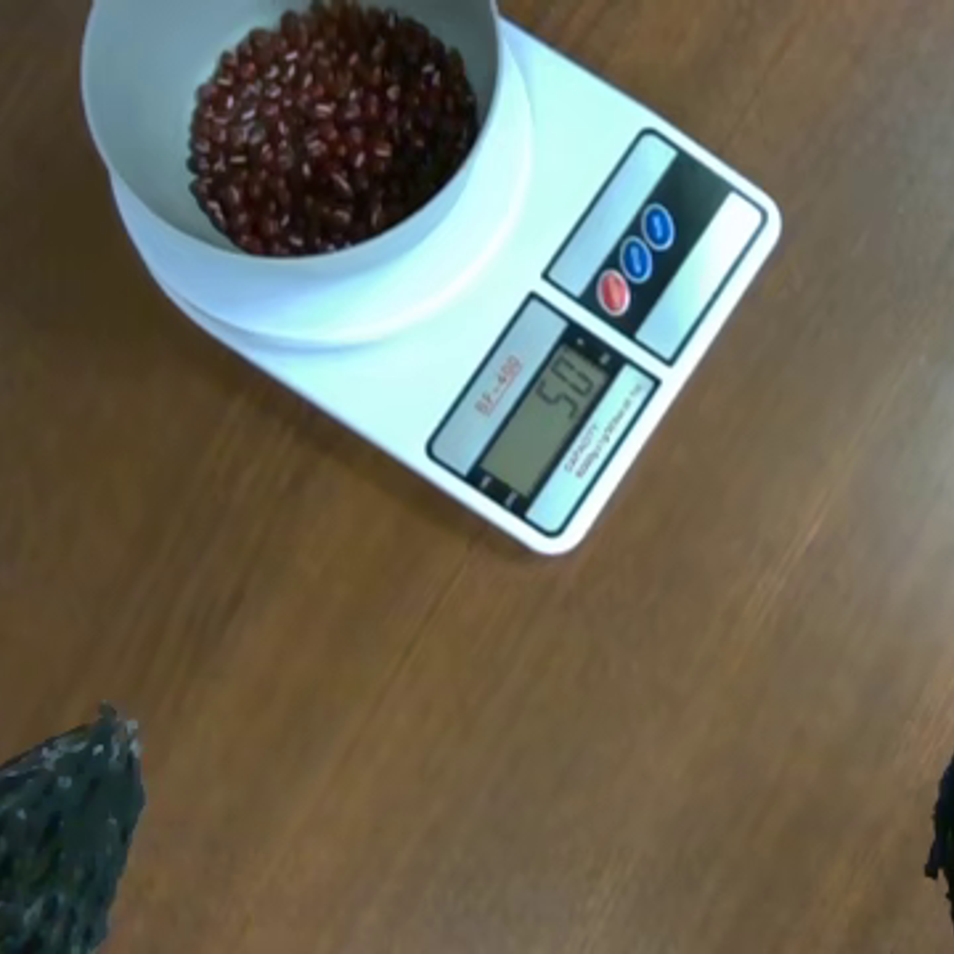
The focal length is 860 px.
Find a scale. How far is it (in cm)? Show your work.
Pixel: (507, 367)
Edge pixels: (318, 407), (555, 52)
Size in pixels = sqrt((555 - 318)^2 + (407 - 52)^2) = 427 px
Physical size: about 15.3 cm
Depth = focal length * physical size / size in pixels = 860 * 15.3 / 427 = 30.8 cm
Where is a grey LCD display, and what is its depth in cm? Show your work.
Pixel: (571, 382)
Edge pixels: (503, 483), (586, 359)
Size in pixels = sqrt((586 - 503)^2 + (483 - 359)^2) = 149 px
Physical size: about 5.2 cm
Depth = focal length * physical size / size in pixels = 860 * 5.2 / 149 = 30.0 cm
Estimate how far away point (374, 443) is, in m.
0.296
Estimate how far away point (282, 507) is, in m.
0.315
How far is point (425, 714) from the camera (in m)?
0.307
